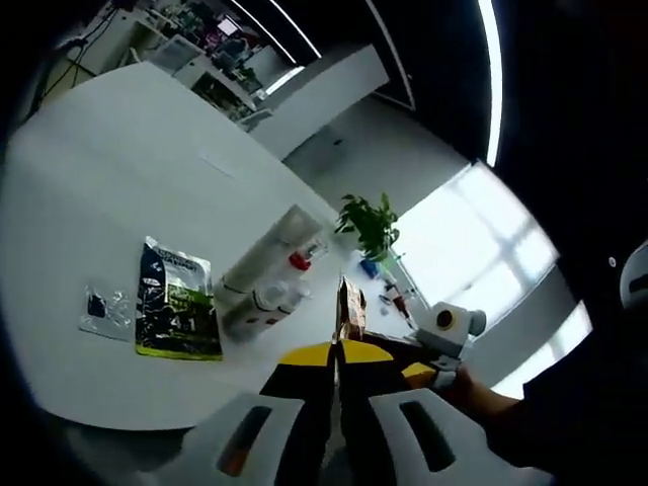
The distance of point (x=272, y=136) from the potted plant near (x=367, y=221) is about 2.38 m.
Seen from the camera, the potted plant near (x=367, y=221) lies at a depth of 1.08 m.
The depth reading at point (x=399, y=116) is 3.04 m.
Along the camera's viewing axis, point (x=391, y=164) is 2.86 m out.
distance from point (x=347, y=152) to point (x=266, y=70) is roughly 3.84 m
